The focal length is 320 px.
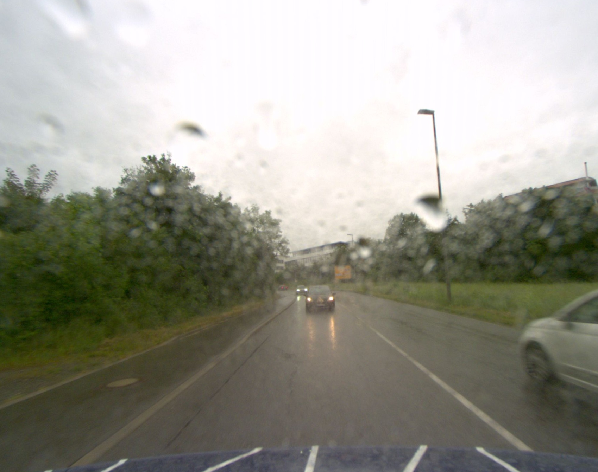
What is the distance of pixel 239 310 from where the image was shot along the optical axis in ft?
63.8

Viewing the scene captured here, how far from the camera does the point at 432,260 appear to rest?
158ft

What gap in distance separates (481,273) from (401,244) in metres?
28.4

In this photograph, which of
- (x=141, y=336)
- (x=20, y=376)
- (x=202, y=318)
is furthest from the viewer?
(x=202, y=318)

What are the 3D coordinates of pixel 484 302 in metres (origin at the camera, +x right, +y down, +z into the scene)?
(7.89, 2.84, 12.94)

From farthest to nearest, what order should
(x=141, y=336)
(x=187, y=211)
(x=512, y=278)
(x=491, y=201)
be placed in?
1. (x=491, y=201)
2. (x=512, y=278)
3. (x=187, y=211)
4. (x=141, y=336)

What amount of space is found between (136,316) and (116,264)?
5.70 feet

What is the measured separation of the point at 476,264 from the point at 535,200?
8383 millimetres

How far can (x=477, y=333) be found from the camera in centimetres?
906

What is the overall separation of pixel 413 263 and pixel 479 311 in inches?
1760

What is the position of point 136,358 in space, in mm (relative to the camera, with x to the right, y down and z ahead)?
(-4048, 3065, 7845)

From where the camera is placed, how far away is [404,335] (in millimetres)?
9354

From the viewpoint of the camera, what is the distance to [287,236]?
42.5m

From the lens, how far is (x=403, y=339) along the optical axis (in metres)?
8.80

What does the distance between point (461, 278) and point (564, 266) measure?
10.1 m

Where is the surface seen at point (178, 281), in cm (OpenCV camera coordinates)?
(-542, 211, 1464)

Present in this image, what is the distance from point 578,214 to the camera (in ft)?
93.6

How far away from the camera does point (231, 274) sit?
2176cm

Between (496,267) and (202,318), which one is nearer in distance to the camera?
(202,318)

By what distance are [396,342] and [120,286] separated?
26.9 feet

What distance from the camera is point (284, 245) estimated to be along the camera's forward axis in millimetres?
40246

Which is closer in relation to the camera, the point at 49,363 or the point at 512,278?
the point at 49,363

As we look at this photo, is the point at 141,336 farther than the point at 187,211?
No
